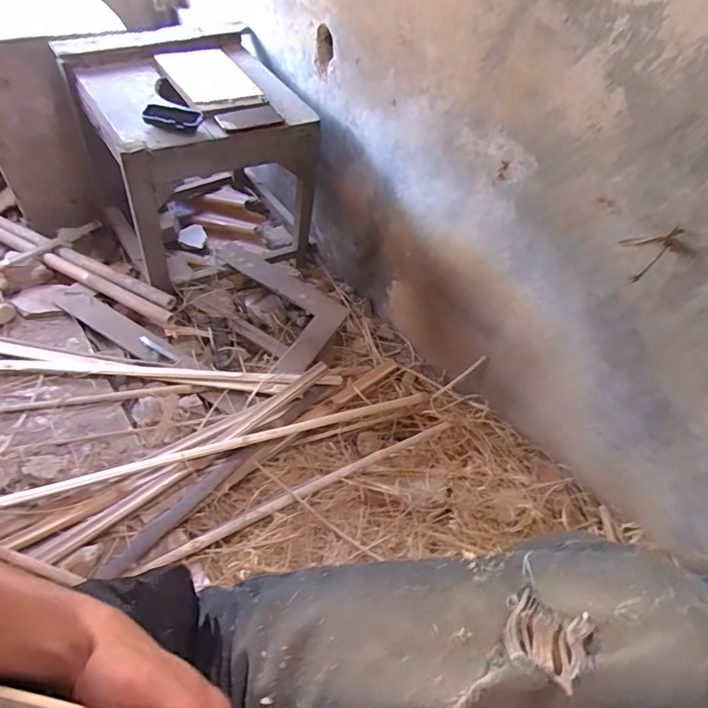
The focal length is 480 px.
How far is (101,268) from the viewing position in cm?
116.5

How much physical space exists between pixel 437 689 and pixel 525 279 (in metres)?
0.69

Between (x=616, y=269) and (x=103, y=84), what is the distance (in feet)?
3.56

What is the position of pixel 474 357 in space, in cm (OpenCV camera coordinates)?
(26.3, 0.8, 105.3)

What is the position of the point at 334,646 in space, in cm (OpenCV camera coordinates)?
(-1.4, 20.9, 34.4)

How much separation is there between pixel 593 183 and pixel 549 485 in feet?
1.81

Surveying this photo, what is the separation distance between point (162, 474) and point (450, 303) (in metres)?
0.67

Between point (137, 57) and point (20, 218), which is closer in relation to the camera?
point (137, 57)

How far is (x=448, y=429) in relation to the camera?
1020 millimetres

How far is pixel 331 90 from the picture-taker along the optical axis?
1.04m

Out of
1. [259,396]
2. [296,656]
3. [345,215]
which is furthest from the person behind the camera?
[345,215]

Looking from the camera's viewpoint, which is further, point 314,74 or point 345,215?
point 345,215

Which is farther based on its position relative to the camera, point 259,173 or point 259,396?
point 259,173

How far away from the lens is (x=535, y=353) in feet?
3.00

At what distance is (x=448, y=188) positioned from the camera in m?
0.91

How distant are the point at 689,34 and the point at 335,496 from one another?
33.37 inches

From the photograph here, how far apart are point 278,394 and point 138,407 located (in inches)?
11.53

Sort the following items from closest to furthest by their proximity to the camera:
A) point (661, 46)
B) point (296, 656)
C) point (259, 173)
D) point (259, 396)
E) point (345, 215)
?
point (296, 656) → point (661, 46) → point (259, 396) → point (345, 215) → point (259, 173)

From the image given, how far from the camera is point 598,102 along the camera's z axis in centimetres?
62.4

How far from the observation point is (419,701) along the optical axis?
29.9 cm

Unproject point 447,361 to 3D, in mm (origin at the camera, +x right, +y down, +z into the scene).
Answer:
(222, 18, 1145)

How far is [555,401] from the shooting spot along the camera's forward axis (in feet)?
3.04

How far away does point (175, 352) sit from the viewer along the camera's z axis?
3.593ft
